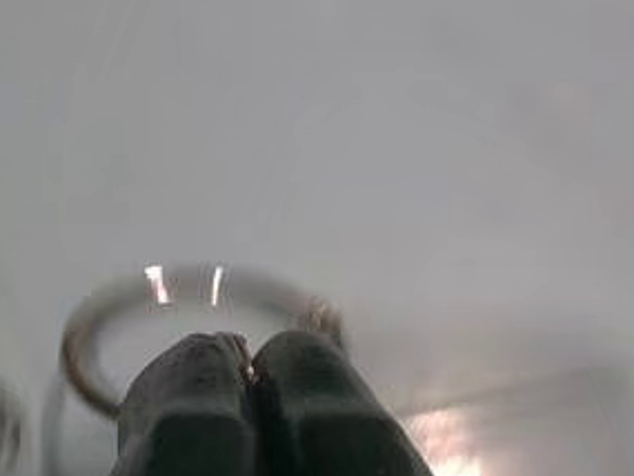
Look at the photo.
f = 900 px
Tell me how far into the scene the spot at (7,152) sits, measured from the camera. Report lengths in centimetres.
15.0 centimetres, roughly.

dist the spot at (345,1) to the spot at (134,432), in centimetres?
approx 12.8 centimetres

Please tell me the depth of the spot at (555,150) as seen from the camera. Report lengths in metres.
I'd say 0.163 metres.

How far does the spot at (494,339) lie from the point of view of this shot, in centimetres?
Close to 13.1 centimetres.

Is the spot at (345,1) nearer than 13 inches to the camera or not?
yes

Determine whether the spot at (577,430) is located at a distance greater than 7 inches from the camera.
no

